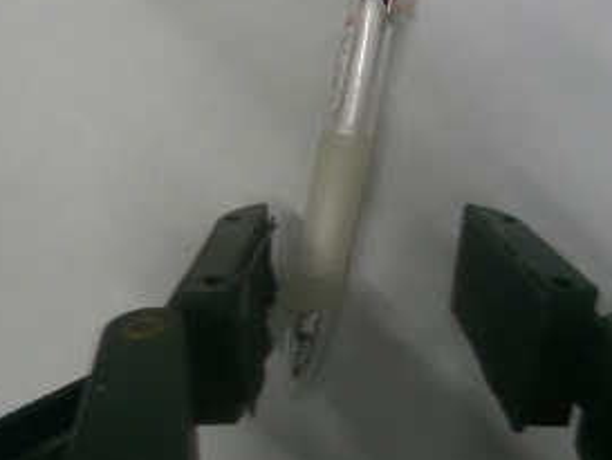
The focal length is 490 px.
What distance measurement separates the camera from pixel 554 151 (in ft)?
0.37

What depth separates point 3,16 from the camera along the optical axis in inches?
4.92

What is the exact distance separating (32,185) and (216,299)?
2.95 inches

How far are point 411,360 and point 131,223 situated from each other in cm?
7.1

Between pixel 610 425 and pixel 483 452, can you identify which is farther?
pixel 483 452

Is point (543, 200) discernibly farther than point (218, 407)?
Yes

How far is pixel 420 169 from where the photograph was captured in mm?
113

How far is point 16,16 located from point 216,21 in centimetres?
5.2

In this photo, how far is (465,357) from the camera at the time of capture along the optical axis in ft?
0.35

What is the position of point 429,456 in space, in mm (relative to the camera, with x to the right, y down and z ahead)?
(27, 49, 105)

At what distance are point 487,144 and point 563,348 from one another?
59mm

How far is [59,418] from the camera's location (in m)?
0.07

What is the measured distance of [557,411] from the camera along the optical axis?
2.85 inches

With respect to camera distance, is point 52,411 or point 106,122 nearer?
point 52,411

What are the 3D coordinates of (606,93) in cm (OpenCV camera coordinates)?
(7.2, -3.3, 11.4)

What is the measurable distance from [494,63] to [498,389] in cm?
7.7

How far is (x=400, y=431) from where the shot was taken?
0.347 feet

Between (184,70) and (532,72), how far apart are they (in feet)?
0.28

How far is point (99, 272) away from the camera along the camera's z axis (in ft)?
0.37

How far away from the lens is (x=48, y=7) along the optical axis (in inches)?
4.91

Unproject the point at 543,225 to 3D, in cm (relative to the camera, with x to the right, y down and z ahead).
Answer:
(5.4, -0.1, 11.0)
